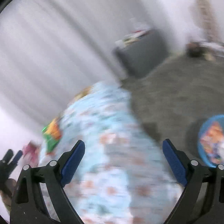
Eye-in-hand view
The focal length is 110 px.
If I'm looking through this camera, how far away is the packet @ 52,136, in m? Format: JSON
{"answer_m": 0.478}
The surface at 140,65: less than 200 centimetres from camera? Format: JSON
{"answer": true}
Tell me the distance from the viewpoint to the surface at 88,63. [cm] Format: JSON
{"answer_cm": 105.6}
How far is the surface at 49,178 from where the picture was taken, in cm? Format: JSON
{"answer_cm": 5.4}
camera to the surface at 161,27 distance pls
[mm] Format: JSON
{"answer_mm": 860}
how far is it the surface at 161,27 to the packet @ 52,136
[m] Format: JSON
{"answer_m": 1.487}
